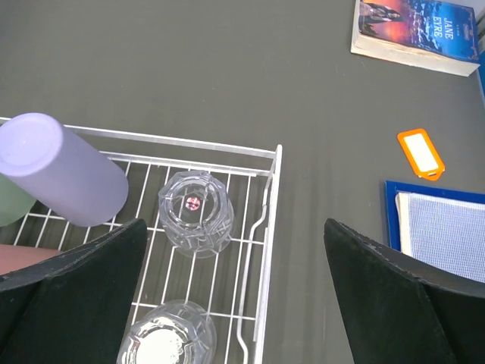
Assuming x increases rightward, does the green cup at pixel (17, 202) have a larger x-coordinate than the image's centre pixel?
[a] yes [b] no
[b] no
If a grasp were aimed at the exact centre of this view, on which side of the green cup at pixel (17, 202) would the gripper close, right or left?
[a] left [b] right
[b] right
